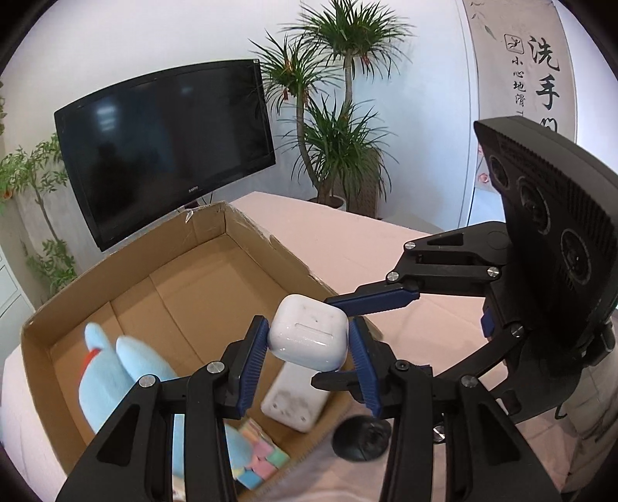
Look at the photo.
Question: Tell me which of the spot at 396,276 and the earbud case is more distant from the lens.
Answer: The spot at 396,276.

